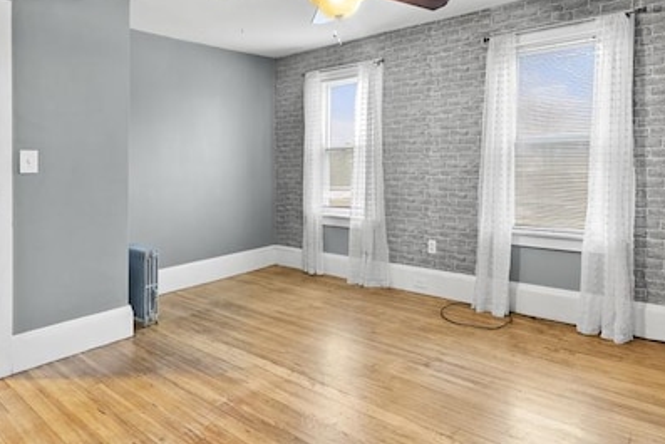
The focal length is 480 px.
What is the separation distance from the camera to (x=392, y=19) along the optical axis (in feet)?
13.7

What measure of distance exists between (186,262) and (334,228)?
5.22 feet

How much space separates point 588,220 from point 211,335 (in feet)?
9.38

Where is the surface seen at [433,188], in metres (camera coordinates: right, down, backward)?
(0.94, -0.32, -4.46)

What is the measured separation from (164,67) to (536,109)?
344 cm

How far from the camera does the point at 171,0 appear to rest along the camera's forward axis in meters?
3.58

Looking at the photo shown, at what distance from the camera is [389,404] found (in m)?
2.56

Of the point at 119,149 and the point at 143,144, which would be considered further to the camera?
the point at 143,144

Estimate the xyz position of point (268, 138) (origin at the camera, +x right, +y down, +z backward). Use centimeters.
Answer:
(-77, -102, -575)

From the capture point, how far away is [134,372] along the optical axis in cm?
299

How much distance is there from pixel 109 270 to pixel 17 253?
622 mm

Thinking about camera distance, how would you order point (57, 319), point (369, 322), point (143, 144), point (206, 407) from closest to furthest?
1. point (206, 407)
2. point (57, 319)
3. point (369, 322)
4. point (143, 144)

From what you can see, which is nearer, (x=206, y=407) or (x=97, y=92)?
(x=206, y=407)

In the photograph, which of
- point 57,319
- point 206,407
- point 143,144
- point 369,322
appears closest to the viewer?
point 206,407

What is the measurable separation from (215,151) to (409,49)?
90.7 inches

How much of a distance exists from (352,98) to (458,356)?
2982 millimetres

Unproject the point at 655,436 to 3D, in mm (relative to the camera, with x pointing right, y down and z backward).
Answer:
(1477, 971, -2250)

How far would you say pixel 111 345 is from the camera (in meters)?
3.44

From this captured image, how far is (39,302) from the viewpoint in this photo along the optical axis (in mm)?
3140

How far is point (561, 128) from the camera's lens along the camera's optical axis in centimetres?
365

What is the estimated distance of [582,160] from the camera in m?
3.60

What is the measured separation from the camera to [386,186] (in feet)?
15.7

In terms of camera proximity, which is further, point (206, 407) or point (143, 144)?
point (143, 144)
